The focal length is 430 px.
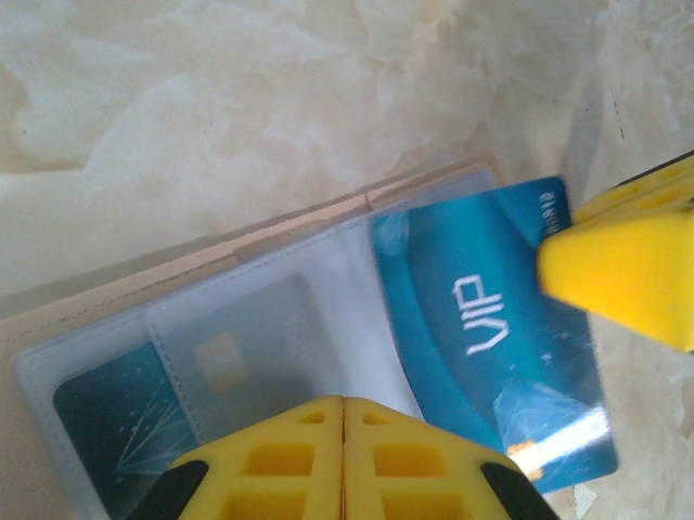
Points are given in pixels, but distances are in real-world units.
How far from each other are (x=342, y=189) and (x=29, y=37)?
7.7 cm

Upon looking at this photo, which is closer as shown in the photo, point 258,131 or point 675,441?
point 258,131

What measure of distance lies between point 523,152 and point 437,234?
82 mm

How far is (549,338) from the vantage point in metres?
0.118

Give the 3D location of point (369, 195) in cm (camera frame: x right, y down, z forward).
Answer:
(0.9, -2.0, 12.6)

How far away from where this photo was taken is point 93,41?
0.304ft

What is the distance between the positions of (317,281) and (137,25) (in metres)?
0.074

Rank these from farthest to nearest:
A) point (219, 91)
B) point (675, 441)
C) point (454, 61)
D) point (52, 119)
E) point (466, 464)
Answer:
point (675, 441), point (454, 61), point (219, 91), point (52, 119), point (466, 464)

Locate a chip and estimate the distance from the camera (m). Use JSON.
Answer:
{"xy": [233, 347], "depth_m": 0.097}

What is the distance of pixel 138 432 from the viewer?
0.084 metres

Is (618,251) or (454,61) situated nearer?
(618,251)

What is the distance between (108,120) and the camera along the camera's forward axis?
9.2 cm

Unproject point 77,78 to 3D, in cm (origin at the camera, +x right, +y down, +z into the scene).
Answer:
(-5.6, -3.9, 9.0)

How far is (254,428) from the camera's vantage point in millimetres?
75

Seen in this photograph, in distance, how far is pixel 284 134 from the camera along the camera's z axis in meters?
0.114

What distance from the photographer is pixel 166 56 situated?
10.1cm

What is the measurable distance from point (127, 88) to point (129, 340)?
5.6 centimetres

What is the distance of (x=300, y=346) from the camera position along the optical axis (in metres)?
0.104
